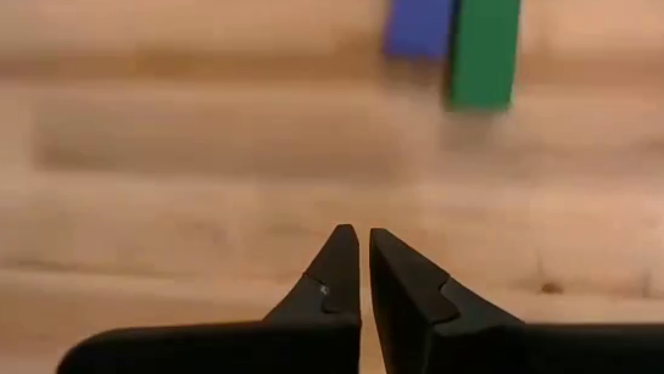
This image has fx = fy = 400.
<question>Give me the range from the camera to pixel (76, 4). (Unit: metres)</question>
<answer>Around 0.192 metres.</answer>
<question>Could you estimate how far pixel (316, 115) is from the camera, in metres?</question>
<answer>About 0.186 metres from the camera.</answer>
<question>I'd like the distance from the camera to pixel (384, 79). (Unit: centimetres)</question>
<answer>It's about 18.3 centimetres away.</answer>
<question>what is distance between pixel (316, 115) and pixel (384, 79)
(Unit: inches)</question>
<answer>Approximately 1.4 inches.</answer>
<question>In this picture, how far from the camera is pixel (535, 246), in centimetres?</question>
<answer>18.1 centimetres from the camera.</answer>
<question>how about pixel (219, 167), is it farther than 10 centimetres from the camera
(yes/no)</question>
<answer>yes</answer>
